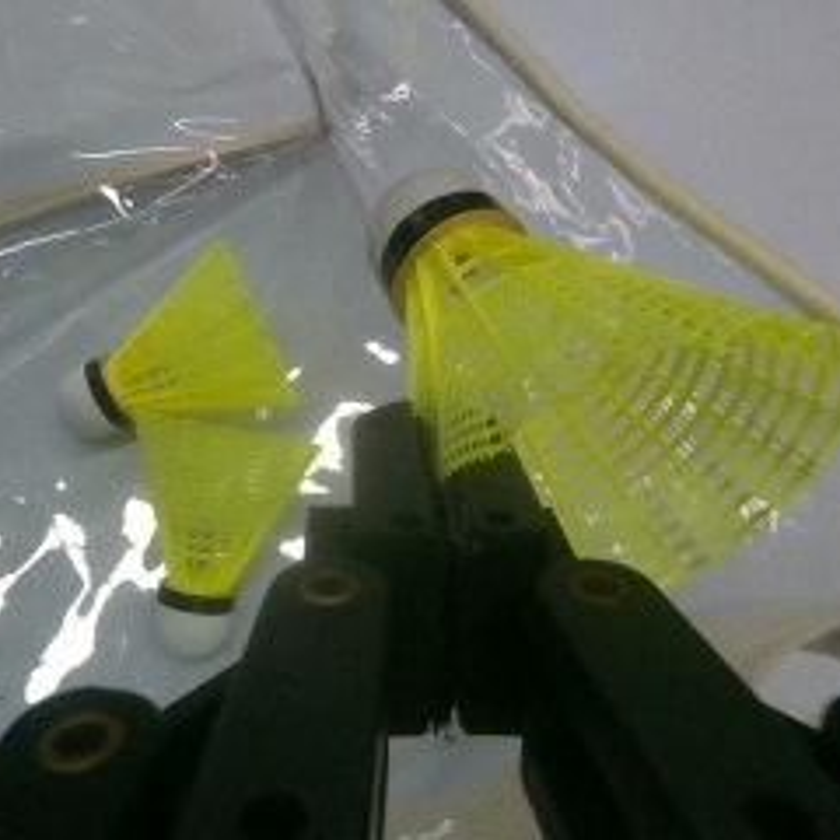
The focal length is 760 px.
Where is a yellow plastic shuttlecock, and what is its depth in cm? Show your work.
Position in the image: (194, 365)
Endpoints: (63, 415), (261, 319)
Span in pixels = sqrt((261 - 63)^2 + (415 - 319)^2) = 220 px
Physical span: about 8.1 cm
Depth = focal length * physical span / span in pixels = 760 * 8.1 / 220 = 28.0 cm
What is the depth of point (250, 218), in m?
0.318
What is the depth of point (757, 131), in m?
0.386
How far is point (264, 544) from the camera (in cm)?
27.9
